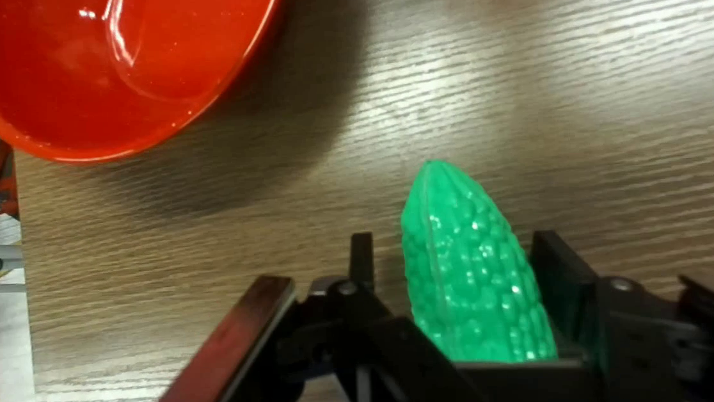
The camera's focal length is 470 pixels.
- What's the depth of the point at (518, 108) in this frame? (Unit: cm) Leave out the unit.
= 18.4
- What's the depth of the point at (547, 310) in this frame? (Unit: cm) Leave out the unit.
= 15.5
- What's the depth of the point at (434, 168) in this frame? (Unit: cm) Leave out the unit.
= 17.0
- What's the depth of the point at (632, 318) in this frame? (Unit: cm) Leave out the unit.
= 10.1
